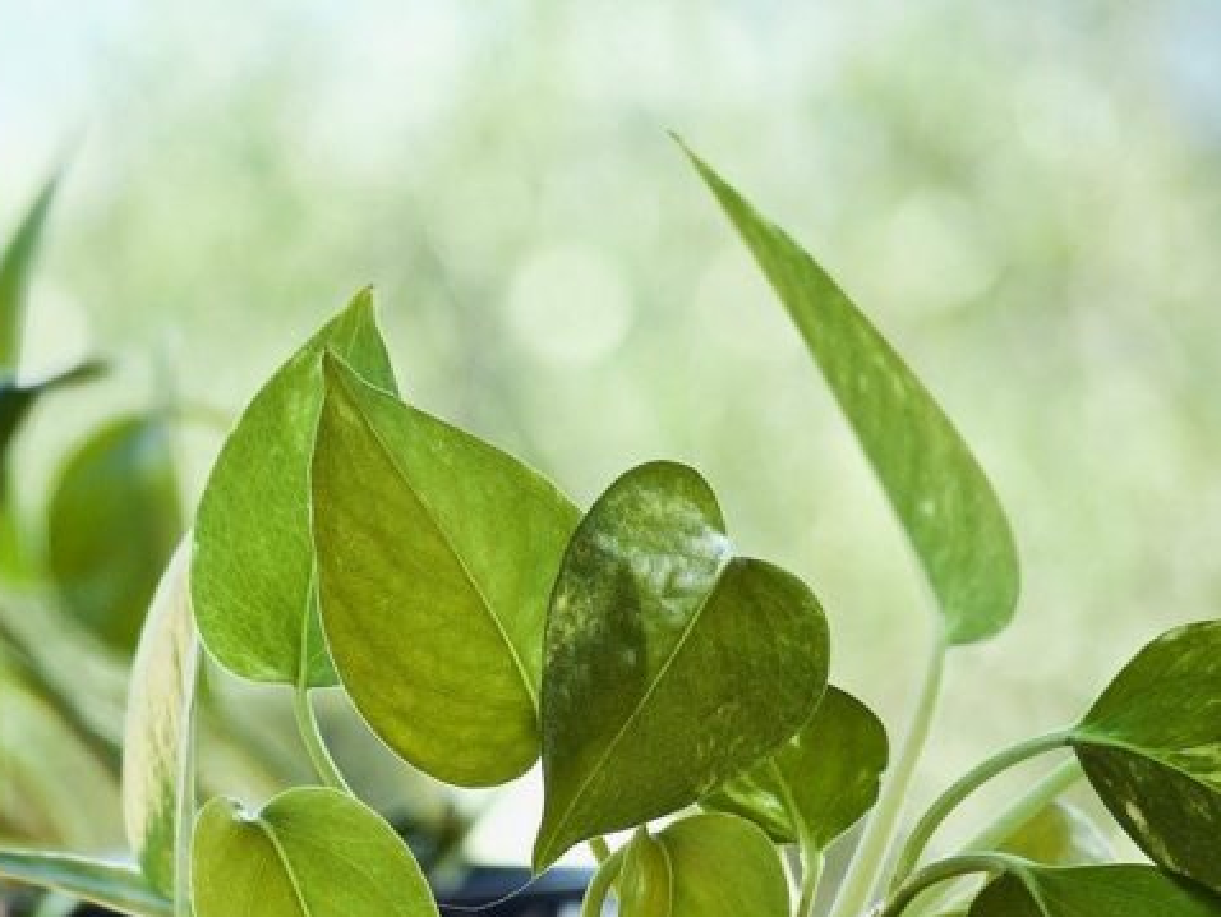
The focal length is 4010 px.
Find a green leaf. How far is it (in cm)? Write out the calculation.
Position in the image: (892, 432)
Opposite edges: (688, 151), (1010, 616)
Apparent span = sqrt((1010 - 688)^2 + (616 - 151)^2) = 566 px
Actual span: about 10.7 cm
Depth = focal length * actual span / apparent span = 4010 * 10.7 / 566 = 75.8 cm
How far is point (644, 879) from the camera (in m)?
0.692
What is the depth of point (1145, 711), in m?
0.697
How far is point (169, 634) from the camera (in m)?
0.716
